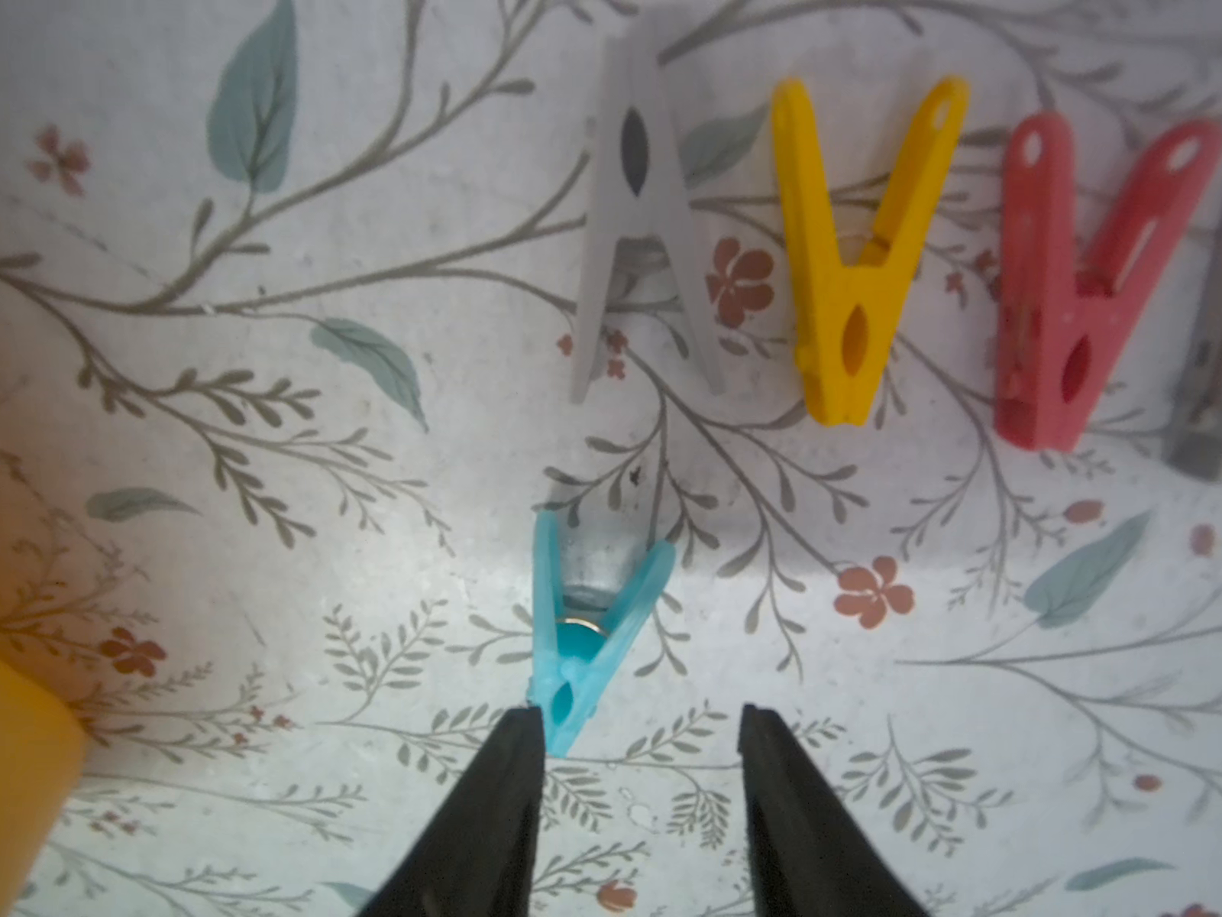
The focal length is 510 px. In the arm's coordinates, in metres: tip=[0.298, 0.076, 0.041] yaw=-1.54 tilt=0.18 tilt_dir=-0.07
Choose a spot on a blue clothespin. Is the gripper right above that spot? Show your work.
Blue clothespin: pixel (581, 651)
Spot straight below the gripper: (640, 632)
Offset right in the picture ≈ -0.013 m
Offset up in the picture ≈ 0.004 m
Picture right, in the arm's axes = (cos(yaw), sin(yaw)) = (cos(-1.54), sin(-1.54)) = (0.031, -1.000)
Picture up, in the arm's axes = (-sin(yaw), cos(yaw)) = (1.000, 0.031)
Move = offset right × picture right + offset up × picture up = -0.013 × (0.031, -1.000) + 0.004 × (1.000, 0.031) = (0.004, 0.013) m
Goal = tip + move = (0.298, 0.076) + (0.004, 0.013) = (0.302, 0.089) m
Length of the move = √(0.004² + 0.013²) = 0.014 m
Lined up (within 0.02 m)? 0.014 < 0.02, so yes
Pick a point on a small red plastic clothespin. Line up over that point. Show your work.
Small red plastic clothespin: pixel (1075, 300)
Spot straight below the gripper: (640, 632)
Offset right in the picture ≈ 0.076 m
Offset up in the picture ≈ 0.074 m
Picture right, in the arm's axes = (cos(yaw), sin(yaw)) = (cos(-1.54), sin(-1.54)) = (0.031, -1.000)
Picture up, in the arm's axes = (-sin(yaw), cos(yaw)) = (1.000, 0.031)
Move = offset right × picture right + offset up × picture up = 0.076 × (0.031, -1.000) + 0.074 × (1.000, 0.031) = (0.076, -0.074) m
Goal = tip + move = (0.298, 0.076) + (0.076, -0.074) = (0.374, 0.002) m
Length of the move = √(0.076² + (-0.074)²) = 0.106 m
Lined up already (within 0.02 m)? 0.106 ≥ 0.02, so no
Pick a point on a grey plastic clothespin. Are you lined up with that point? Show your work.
Grey plastic clothespin: pixel (638, 205)
Spot straight below the gripper: (640, 632)
Offset right in the picture ≈ -0.001 m
Offset up in the picture ≈ 0.087 m
Picture right, in the arm's axes = (cos(yaw), sin(yaw)) = (cos(-1.54), sin(-1.54)) = (0.031, -1.000)
Picture up, in the arm's axes = (-sin(yaw), cos(yaw)) = (1.000, 0.031)
Move = offset right × picture right + offset up × picture up = -0.001 × (0.031, -1.000) + 0.087 × (1.000, 0.031) = (0.087, 0.004) m
Goal = tip + move = (0.298, 0.076) + (0.087, 0.004) = (0.385, 0.080) m
Length of the move = √(0.087² + 0.004²) = 0.087 m
Lined up (within 0.02 m)? 0.087 ≥ 0.02, so no
